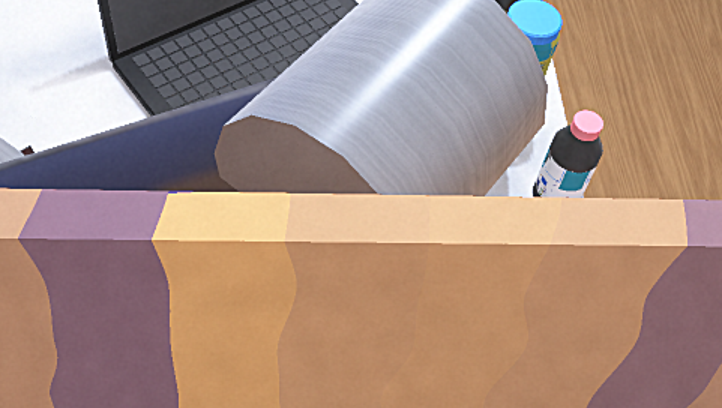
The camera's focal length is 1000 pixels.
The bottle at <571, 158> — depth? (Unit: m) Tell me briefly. Somewhere near 1.029m.
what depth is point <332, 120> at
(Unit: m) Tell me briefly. Estimated at 0.392m.
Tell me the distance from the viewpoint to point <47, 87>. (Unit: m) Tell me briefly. 1.130m or so.
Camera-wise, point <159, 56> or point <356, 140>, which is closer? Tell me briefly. Should be point <356, 140>.
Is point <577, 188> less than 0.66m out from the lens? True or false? false
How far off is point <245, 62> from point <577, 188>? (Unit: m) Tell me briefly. Best guess: 0.407m.
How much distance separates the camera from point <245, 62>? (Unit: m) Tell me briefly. About 1.167m from the camera.
